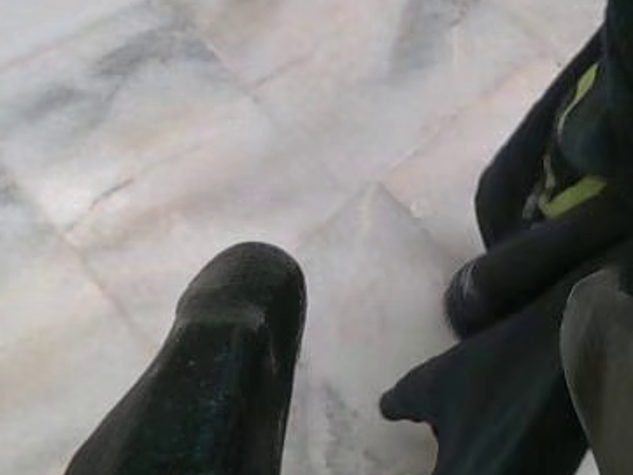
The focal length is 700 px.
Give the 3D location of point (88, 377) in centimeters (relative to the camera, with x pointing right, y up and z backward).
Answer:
(-23.1, -14.4, -73.7)

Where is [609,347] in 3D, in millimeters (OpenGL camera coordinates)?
(36, -14, -83)

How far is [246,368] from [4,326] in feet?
2.498

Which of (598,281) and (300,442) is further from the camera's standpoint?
(300,442)

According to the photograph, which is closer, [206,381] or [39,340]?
[206,381]

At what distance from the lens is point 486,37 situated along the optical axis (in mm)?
845

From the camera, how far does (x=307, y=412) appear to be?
717mm

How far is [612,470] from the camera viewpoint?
79 millimetres

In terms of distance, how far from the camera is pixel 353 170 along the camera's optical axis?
79.3cm

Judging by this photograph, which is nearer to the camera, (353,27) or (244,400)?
(244,400)

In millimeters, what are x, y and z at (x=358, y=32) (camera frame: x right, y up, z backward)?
(52, 246, -852)

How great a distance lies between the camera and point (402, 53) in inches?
33.12

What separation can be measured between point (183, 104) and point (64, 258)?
21.7 cm

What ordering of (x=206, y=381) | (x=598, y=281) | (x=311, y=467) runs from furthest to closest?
(x=311, y=467)
(x=598, y=281)
(x=206, y=381)

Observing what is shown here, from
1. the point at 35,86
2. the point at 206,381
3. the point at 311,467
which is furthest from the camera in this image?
the point at 35,86

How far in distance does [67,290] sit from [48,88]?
0.247 m

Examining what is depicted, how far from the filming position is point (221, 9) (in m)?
0.871

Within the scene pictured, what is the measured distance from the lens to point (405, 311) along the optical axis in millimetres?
741

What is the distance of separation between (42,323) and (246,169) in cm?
26.8

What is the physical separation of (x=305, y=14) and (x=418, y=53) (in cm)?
14.4

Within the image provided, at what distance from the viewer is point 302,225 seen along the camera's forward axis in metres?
0.775

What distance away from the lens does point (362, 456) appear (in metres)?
0.693

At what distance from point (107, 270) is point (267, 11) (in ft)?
1.187
